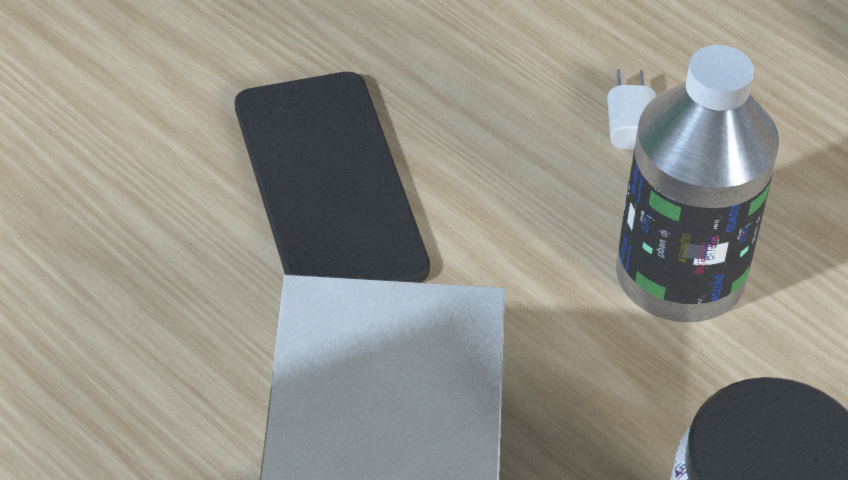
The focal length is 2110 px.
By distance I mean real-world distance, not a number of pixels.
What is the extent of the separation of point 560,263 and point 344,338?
0.182 metres

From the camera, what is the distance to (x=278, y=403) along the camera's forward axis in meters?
0.922

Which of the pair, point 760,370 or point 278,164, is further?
point 278,164

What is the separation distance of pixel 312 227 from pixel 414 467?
0.221 meters

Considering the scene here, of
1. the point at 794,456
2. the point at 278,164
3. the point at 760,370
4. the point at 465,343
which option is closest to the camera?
the point at 794,456

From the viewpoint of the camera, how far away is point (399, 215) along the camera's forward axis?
109.7cm

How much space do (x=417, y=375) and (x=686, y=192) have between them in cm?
16.3

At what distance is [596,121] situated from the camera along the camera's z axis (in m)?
1.156

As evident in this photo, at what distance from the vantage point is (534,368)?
104.6cm

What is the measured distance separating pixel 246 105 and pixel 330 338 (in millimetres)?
237

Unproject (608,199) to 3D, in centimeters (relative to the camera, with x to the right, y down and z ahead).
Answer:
(9.8, -2.2, 111.9)

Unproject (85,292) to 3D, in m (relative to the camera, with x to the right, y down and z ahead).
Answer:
(-0.172, 0.027, 1.068)

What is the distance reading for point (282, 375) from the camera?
0.931m

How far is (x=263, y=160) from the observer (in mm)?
1118

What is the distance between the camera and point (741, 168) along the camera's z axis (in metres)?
0.989

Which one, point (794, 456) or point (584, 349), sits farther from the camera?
point (584, 349)

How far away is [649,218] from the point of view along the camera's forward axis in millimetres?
1023

